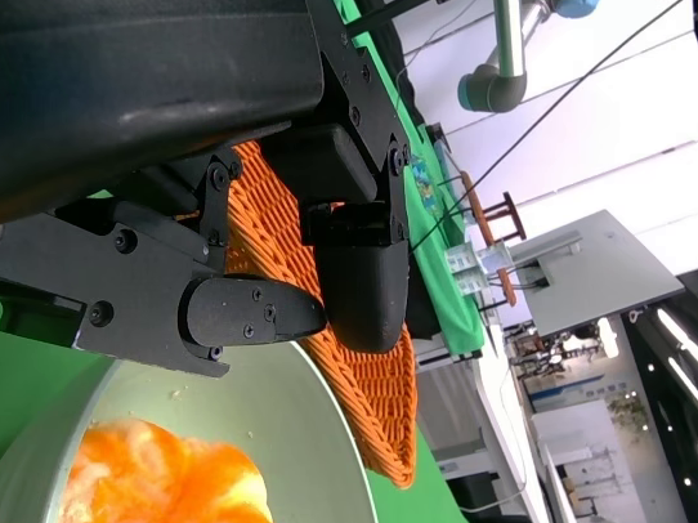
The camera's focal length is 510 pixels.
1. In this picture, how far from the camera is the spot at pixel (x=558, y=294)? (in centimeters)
The depth is 141.5 centimeters.
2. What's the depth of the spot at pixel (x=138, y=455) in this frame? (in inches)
I'd estimate 6.7 inches.
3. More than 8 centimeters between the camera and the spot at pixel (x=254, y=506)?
Yes
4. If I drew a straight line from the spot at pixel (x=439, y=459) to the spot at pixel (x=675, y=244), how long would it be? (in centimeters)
Best guess: 154.5 centimeters.
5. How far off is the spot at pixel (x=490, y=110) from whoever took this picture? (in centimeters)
Around 151.9 centimeters.
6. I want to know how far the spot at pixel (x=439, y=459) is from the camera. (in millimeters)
Approximately 1288 millimeters.
